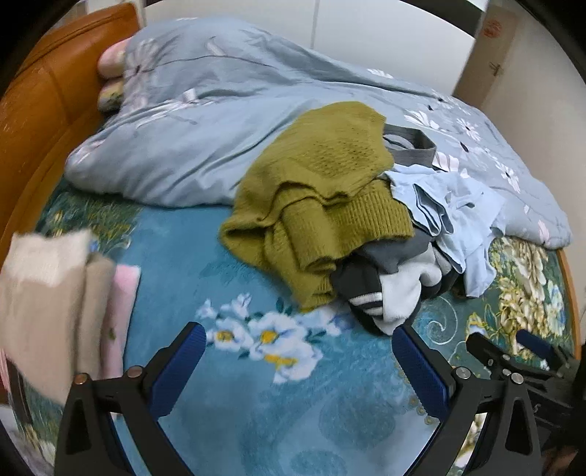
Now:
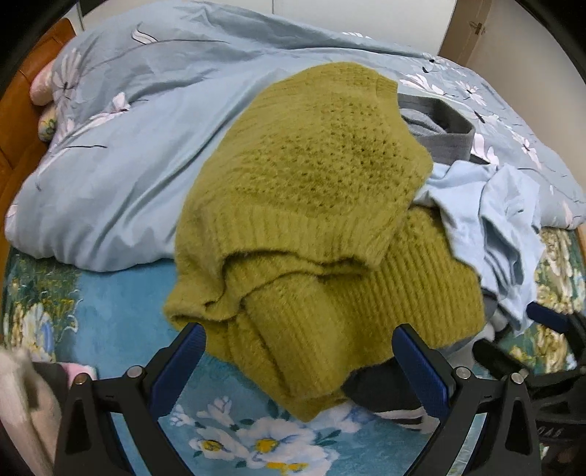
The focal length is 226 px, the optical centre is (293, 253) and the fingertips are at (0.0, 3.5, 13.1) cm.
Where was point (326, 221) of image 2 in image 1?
[330, 180]
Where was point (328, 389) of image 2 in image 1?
[322, 254]
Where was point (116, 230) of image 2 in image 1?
[195, 176]
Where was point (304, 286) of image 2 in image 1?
[316, 205]
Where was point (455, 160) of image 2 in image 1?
[413, 164]
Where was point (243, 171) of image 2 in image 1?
[293, 150]
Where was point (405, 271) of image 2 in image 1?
[366, 201]
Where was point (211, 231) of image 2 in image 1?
[274, 173]
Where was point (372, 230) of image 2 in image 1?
[351, 182]
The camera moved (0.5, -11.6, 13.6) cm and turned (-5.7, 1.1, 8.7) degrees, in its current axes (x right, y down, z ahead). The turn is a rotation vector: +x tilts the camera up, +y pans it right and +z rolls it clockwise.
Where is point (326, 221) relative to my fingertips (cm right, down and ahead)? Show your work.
Same point in image 1: (330, 180)
Lens distortion: too large to triangulate
Estimated depth ≈ 15.5 cm
Right of the camera = (x - centre x) · depth / focal length = (326 - 293) · 15.5 / 226 = 2.3 cm
Down from the camera = (y - centre y) · depth / focal length = (221 - 253) · 15.5 / 226 = -2.2 cm
From the fingertips = (right, down, depth) - fingertips = (2.3, -2.2, 15.5) - (0.0, 3.5, 13.1) = (2.3, -5.7, 2.4) cm
Is that point where the fingertips would close? no
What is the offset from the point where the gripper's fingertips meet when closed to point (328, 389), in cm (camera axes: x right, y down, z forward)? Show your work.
Same point in image 1: (322, 254)
Lens distortion: too large to triangulate
Estimated depth ≈ 12.5 cm
Right of the camera ≈ 2.2 cm
Down from the camera ≈ 8.8 cm
From the fingertips = (right, down, depth) - fingertips = (2.2, 8.8, 12.5) - (0.0, 3.5, 13.1) = (2.2, 5.3, -0.6) cm
Is that point where the fingertips would close? no
